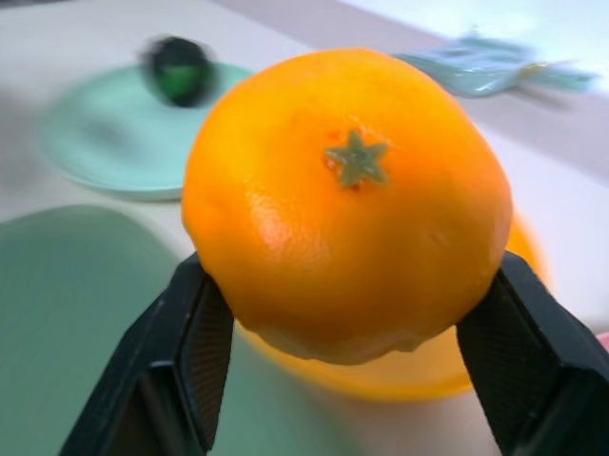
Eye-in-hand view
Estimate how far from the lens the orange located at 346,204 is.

6.1cm.

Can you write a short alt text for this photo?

A black gripper holds an orange citrus fruit above a pale table with colourful plates.

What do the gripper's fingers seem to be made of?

They seem to be made of black plastic or rubber.

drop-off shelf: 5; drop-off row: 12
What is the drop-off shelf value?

Shelf 5

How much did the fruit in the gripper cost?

I can't tell the fruit's price from the photo.

